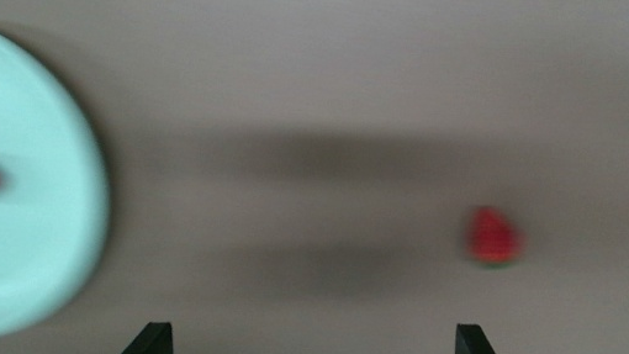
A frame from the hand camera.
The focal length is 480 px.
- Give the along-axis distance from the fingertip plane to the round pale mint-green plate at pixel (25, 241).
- About 135 mm
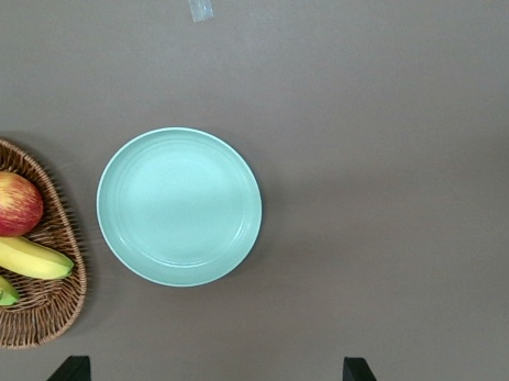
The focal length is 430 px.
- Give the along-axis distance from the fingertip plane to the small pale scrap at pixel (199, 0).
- About 338 mm
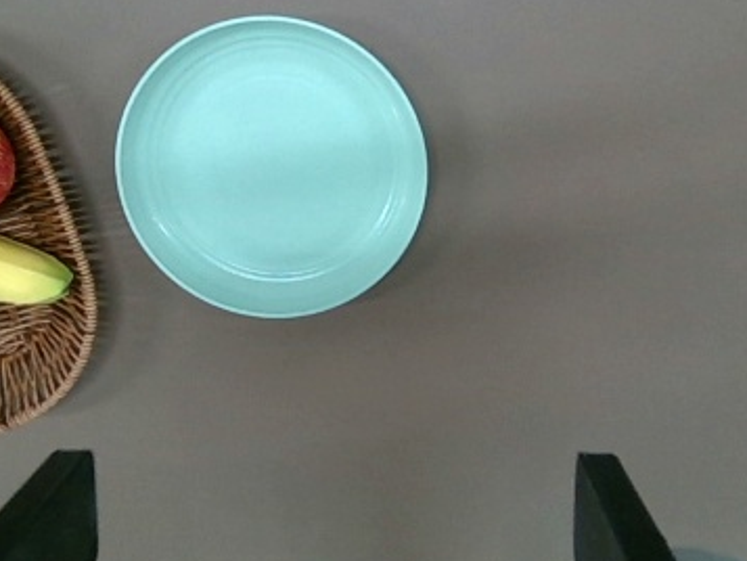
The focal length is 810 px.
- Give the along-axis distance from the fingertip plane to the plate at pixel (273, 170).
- About 375 mm
